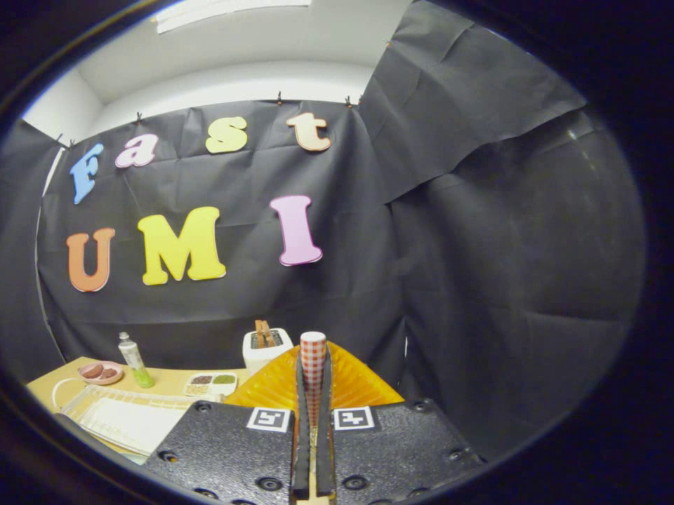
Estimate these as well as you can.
How far is the small white divided tray seen at (211, 384) from where the picture was taken? (Unit: centimeters)
=> 46.9 centimeters.
How much further from the camera does the point at (213, 146) appear to be than the white toaster seen at (266, 354)? (Unit: centimeters)
=> 35.1 centimeters.
Pick the farther one: the spoon seen at (313, 361) or the desk seen at (168, 379).
=> The desk.
Is the camera closer to the point at (312, 212) than to the point at (219, 295)? (Y/N)
=> N.
Camera-to-point at (368, 107) range? (Unit: centimeters)
=> 99.7 centimeters.
